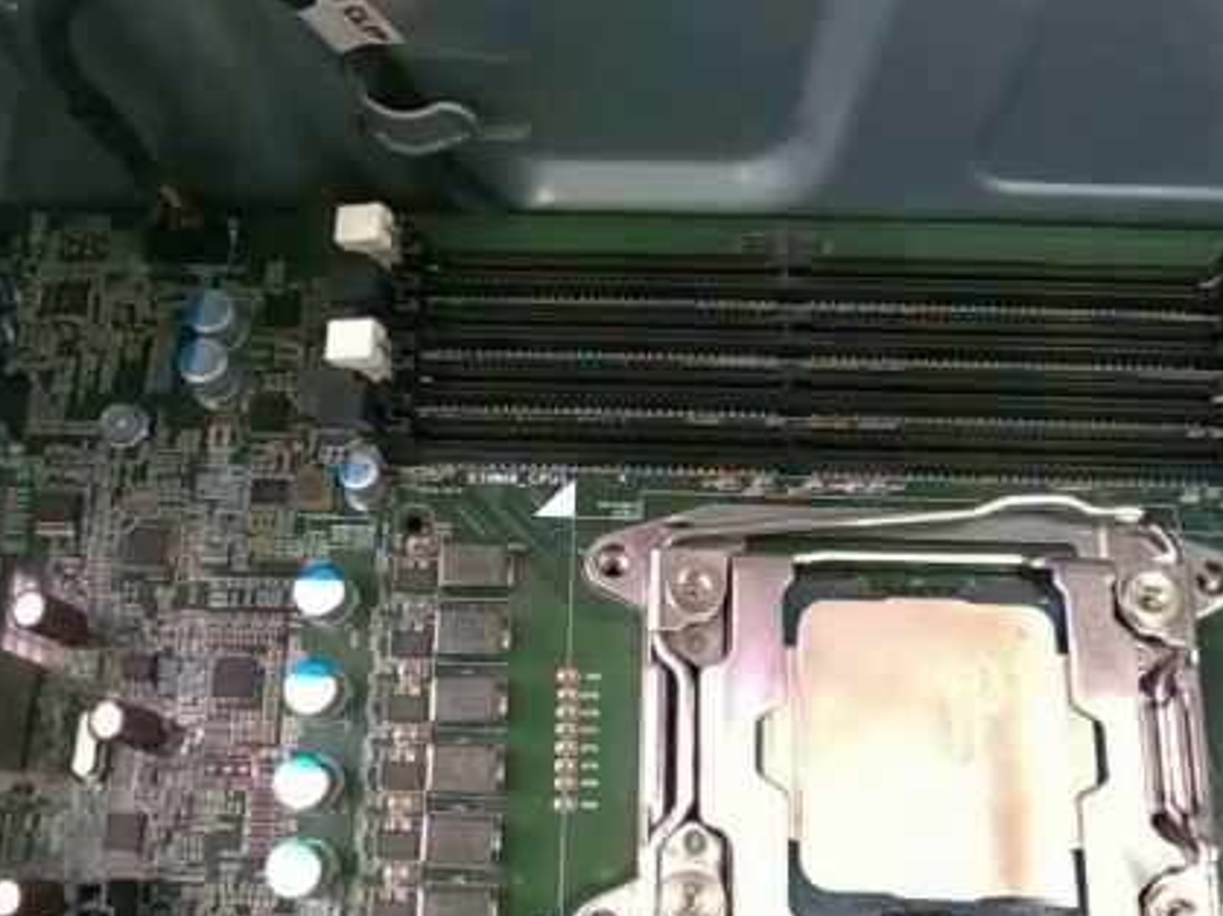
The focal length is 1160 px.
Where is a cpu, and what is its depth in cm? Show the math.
Position in the image: (938, 751)
Endpoints: (786, 749), (1093, 749)
Size in pixels = 1093 - 786 = 307 px
True size ≈ 4.5 cm
Depth = focal length * true size / size in pixels = 1160 * 4.5 / 307 = 17.0 cm
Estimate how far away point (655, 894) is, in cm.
16.8
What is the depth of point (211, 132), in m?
0.183
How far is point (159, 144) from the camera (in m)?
0.185
